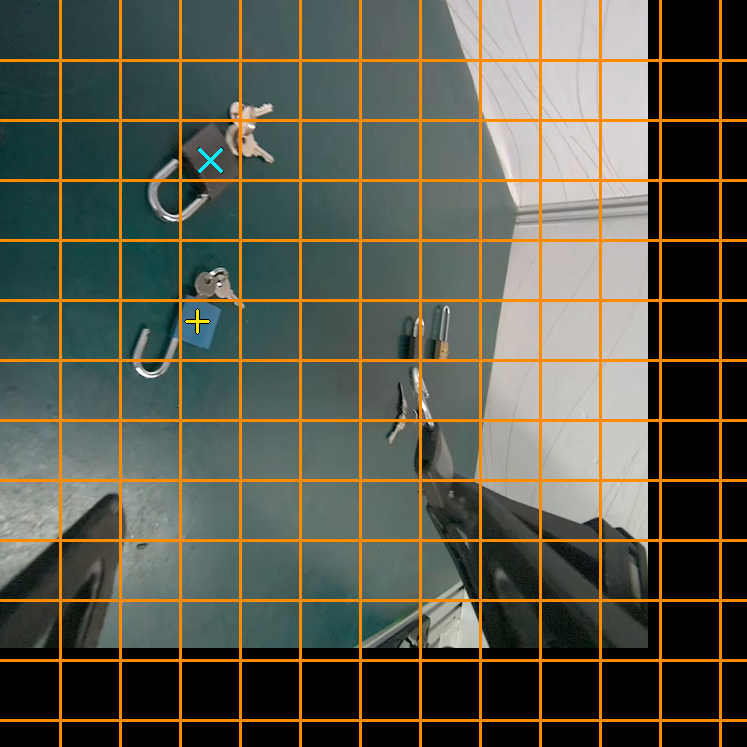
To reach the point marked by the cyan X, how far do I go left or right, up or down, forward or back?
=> Go 4.4 cm left, 6.6 cm up and 16.2 cm forward.
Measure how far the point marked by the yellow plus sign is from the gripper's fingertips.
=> 13.9 cm, roughly.
